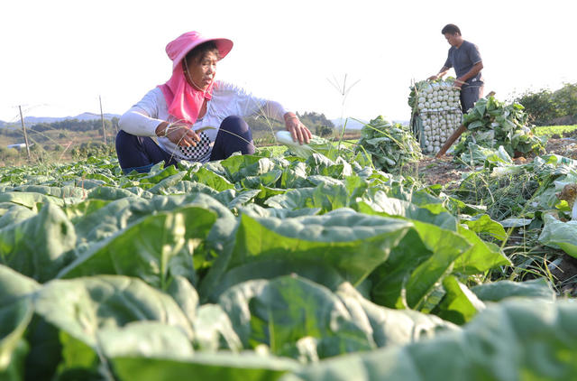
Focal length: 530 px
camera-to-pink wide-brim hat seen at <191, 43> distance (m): 2.30
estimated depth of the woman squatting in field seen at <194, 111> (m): 2.45
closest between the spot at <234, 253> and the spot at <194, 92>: spot at <234, 253>
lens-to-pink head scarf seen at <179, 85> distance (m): 2.38
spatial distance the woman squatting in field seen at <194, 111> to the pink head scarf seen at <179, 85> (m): 0.14
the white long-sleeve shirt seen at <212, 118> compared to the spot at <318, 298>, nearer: spot at <318, 298>
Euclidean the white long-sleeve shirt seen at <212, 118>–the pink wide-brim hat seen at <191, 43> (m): 0.37
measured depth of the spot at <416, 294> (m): 1.05
